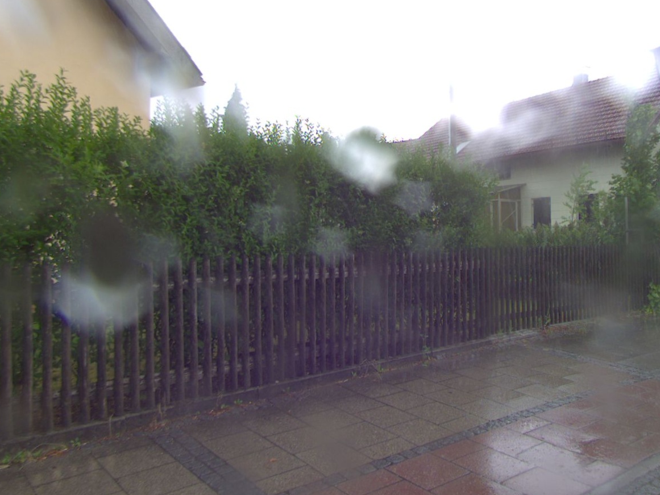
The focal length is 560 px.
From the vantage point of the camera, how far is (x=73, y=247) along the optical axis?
385 cm

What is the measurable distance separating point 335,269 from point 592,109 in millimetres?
18362

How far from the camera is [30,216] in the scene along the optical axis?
12.4ft

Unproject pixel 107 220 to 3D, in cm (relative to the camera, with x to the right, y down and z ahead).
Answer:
(-156, -19, 409)

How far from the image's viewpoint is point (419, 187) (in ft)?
19.4

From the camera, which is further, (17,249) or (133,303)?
(133,303)

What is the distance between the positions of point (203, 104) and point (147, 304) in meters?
1.77

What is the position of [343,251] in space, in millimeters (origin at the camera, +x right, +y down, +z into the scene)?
(129, 32, 5169)

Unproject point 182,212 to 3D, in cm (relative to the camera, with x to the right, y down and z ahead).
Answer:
(-111, -26, 434)

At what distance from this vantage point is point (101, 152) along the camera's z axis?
158 inches

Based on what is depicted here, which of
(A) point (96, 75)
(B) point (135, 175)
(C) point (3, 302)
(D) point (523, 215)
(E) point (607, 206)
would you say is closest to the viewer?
(C) point (3, 302)

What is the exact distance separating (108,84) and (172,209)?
18.5 ft

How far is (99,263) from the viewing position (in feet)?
12.5

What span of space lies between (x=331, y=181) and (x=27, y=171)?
248 centimetres

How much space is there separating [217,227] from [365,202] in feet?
5.59

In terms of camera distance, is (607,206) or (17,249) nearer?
(17,249)

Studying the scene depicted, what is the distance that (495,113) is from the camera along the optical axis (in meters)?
25.7

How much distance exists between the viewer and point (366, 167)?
5360 mm

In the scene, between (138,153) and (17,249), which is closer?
(17,249)

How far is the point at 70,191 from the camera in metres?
3.80

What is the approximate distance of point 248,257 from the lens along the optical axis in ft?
14.5

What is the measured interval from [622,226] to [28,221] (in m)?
9.33

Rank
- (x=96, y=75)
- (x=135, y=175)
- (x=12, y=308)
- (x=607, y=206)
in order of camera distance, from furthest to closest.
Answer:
(x=607, y=206) → (x=96, y=75) → (x=135, y=175) → (x=12, y=308)
